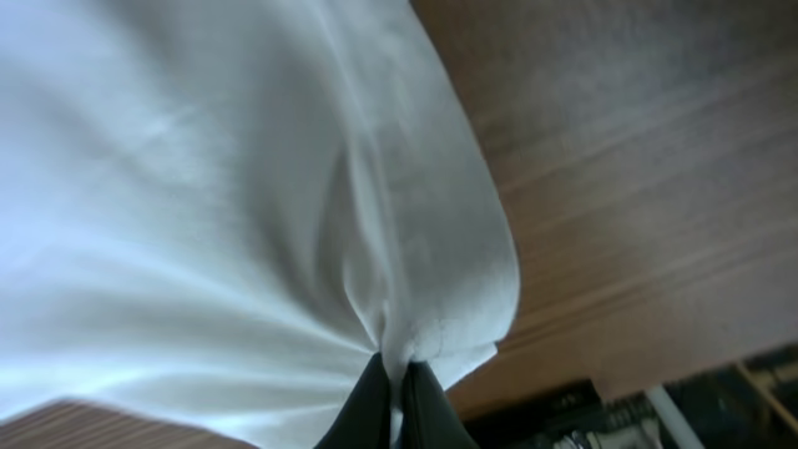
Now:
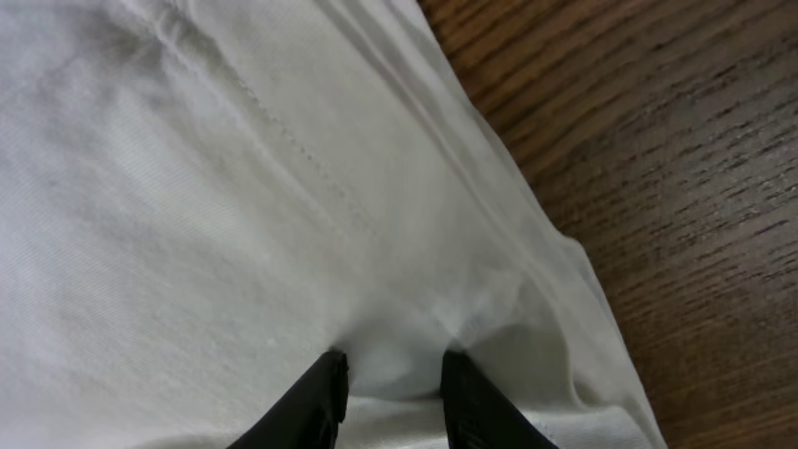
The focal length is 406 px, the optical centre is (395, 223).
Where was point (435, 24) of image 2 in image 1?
out of view
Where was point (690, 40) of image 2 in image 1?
out of view
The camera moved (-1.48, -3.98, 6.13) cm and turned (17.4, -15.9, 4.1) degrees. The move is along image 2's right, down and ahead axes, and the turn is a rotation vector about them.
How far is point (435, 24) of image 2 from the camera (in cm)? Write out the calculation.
Same point in image 1: out of view, so can't triangulate
Estimated depth ~ 7.0 cm
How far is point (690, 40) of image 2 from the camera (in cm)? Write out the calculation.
Same point in image 1: out of view, so can't triangulate
Estimated depth ~ 6.8 cm
